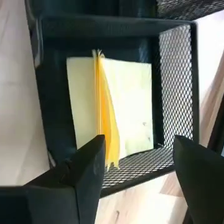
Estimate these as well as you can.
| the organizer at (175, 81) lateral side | right |
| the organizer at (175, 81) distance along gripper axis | 0.07 metres |
